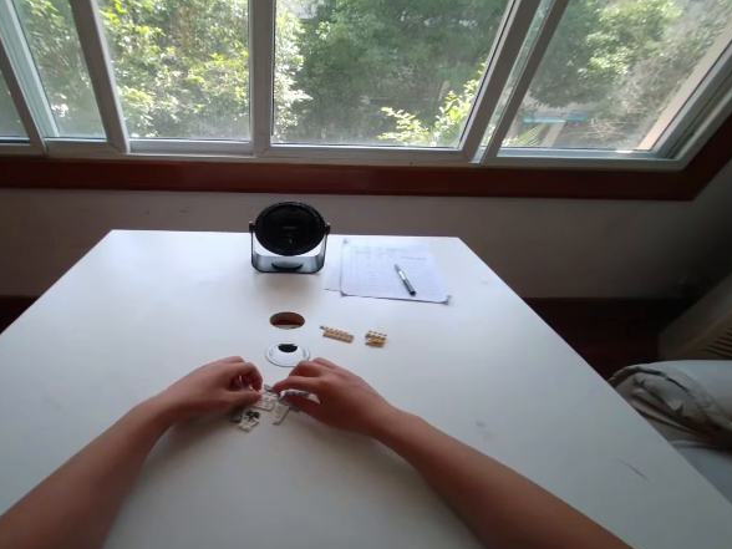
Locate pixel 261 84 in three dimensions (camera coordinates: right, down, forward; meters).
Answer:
(-0.312, -0.729, 1.163)

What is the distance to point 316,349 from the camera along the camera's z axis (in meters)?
0.591

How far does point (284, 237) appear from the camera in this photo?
0.766m

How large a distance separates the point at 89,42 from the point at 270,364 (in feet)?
4.139

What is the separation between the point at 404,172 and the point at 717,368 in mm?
1220

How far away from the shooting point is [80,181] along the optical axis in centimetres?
137.3

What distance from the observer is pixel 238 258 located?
0.890 metres

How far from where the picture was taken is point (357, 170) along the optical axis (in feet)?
5.512

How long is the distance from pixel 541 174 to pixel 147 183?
154.7 cm

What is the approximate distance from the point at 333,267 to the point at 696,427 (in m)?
1.008

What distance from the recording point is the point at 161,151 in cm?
126.8

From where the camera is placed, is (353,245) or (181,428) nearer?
(181,428)

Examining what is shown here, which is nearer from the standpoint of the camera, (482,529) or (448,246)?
(482,529)

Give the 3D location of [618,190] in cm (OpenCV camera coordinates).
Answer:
(98.0, -43.3, 189.5)

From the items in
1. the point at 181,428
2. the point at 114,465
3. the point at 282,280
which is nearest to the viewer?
the point at 114,465

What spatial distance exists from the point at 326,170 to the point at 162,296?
1.177 metres

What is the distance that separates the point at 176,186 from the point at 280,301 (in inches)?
50.67

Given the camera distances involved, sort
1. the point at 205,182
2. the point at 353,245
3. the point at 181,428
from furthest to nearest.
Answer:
the point at 205,182 > the point at 353,245 > the point at 181,428

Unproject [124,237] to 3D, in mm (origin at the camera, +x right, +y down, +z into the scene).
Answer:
(-629, -132, 921)

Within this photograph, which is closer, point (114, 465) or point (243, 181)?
point (114, 465)

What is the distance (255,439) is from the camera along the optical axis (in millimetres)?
415

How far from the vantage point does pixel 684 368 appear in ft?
3.578

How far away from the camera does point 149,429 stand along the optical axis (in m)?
0.338
